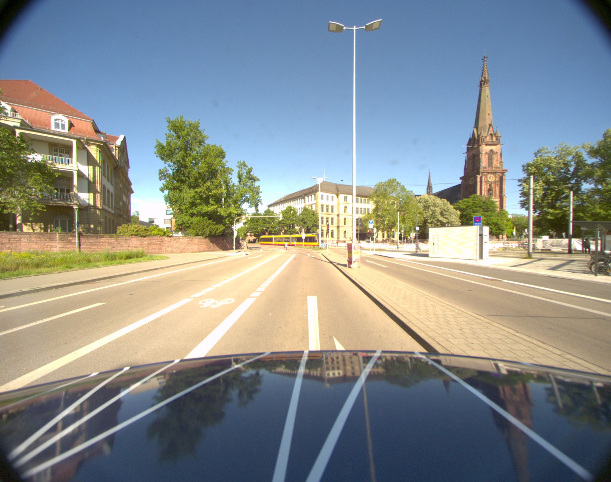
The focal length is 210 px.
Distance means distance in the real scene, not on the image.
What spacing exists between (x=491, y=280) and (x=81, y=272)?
20.3 meters

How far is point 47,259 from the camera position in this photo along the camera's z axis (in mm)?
12093

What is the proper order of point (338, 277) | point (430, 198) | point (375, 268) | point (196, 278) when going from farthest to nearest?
point (430, 198) > point (375, 268) > point (196, 278) > point (338, 277)

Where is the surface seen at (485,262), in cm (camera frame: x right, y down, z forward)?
(1384, 149, 1659)

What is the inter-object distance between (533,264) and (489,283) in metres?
11.2

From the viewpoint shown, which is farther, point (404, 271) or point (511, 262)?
point (511, 262)

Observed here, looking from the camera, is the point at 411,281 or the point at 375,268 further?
the point at 375,268

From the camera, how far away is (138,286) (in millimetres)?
8745

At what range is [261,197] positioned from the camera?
3450cm

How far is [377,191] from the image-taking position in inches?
2697

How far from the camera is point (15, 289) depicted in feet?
25.4

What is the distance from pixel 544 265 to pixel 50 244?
39466mm

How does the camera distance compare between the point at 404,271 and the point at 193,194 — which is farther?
the point at 193,194

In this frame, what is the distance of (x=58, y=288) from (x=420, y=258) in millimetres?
22737

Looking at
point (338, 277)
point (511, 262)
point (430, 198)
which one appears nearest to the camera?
point (338, 277)

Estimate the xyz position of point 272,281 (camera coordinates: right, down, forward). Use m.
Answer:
(-1.47, 1.63, 9.17)

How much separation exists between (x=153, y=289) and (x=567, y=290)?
1478cm

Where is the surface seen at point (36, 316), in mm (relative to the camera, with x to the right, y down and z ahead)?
(-6597, 1800, 5245)

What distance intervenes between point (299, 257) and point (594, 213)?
172ft

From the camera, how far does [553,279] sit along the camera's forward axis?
9214 mm

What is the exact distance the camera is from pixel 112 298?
22.7 ft

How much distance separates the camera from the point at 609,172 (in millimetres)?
33700

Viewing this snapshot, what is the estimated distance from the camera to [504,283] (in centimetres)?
883
